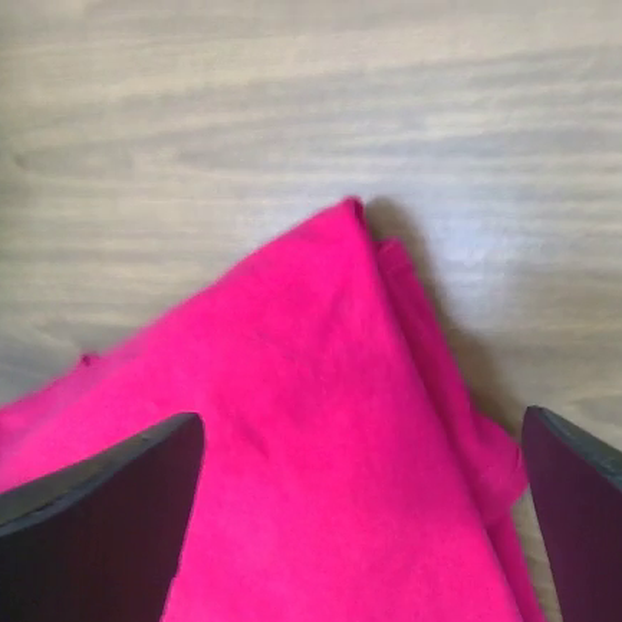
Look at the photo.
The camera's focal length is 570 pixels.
Q1. For the red cloth at 354,559, what's the left/right correction for the gripper? (Unit: centimeters)
A1. left: 0.6 cm

Q2. how far forward along the gripper's pointing direction is the red cloth at 354,559 relative to the finger tips
(Unit: centimeters)
A2. around 0.6 cm

